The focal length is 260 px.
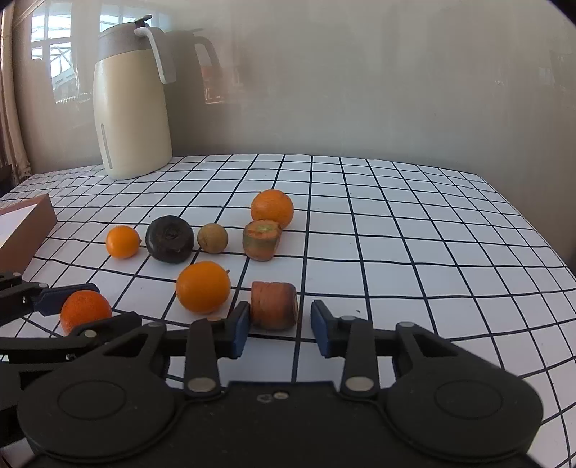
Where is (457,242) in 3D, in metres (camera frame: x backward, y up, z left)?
(-0.237, 0.002, -0.183)

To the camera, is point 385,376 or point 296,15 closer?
point 385,376

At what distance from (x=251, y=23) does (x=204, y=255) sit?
40.8 centimetres

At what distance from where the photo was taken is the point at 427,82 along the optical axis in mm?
362

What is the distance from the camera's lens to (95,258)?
22.4 centimetres

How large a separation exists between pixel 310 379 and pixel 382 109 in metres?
0.45

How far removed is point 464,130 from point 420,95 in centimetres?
11.5

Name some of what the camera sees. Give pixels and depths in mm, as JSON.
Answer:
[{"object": "carrot stub", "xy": [274, 305], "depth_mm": 136}, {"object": "orange", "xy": [203, 287], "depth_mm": 163}]

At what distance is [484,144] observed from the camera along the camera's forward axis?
1.306 feet

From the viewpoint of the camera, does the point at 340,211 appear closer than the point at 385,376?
No

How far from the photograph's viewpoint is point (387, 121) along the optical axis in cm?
41.8

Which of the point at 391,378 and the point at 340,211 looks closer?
the point at 391,378

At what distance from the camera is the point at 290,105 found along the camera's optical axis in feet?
1.41

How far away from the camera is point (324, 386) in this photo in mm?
57

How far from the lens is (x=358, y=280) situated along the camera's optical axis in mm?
200

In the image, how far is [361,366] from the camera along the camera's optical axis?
64 mm

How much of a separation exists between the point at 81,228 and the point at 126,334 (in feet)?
0.94

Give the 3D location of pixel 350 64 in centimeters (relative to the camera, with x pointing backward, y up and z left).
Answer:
(-37.2, 30.5, -11.8)
